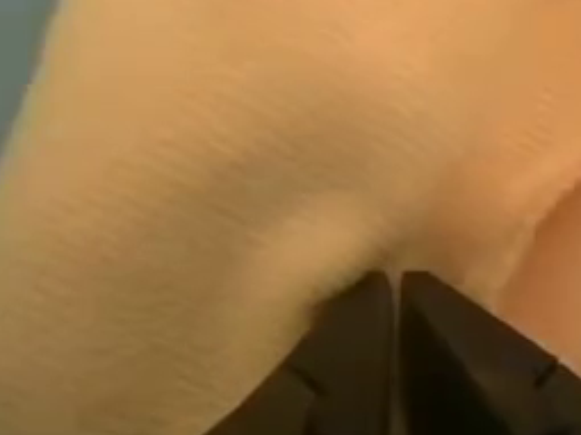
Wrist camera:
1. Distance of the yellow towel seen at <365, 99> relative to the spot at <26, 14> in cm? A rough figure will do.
Roughly 6 centimetres.
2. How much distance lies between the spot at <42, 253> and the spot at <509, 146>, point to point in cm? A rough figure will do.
Roughly 8 centimetres.
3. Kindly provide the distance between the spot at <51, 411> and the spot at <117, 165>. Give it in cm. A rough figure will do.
Roughly 4 centimetres.
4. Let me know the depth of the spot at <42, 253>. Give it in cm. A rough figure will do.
Roughly 11 centimetres.
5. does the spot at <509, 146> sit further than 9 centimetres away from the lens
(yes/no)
Yes.
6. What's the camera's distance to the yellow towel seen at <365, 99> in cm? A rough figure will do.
Roughly 12 centimetres.
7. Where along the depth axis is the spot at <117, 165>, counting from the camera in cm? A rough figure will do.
Roughly 11 centimetres.
